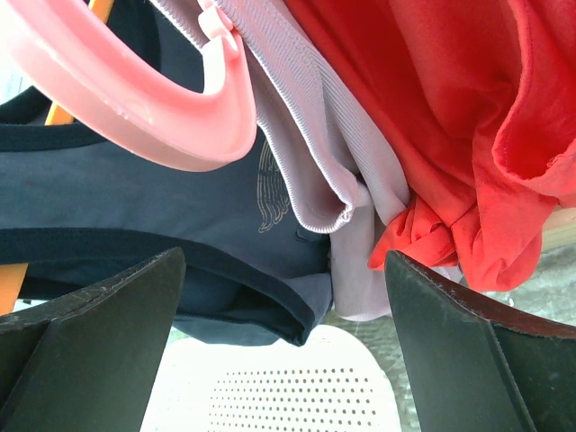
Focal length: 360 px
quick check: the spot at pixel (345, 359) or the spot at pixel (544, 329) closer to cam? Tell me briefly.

That would be the spot at pixel (544, 329).

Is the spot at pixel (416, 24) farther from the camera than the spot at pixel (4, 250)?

Yep.

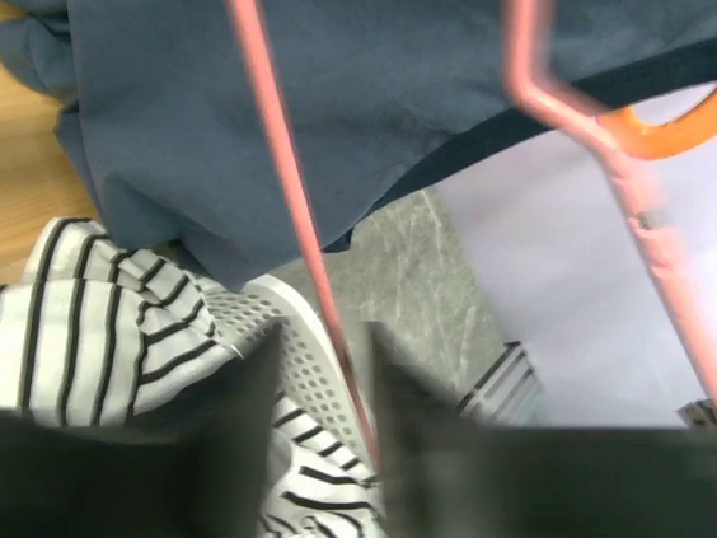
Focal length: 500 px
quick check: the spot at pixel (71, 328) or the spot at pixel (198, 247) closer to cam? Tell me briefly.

That would be the spot at pixel (71, 328).

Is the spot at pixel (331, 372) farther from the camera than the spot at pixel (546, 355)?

Nope.

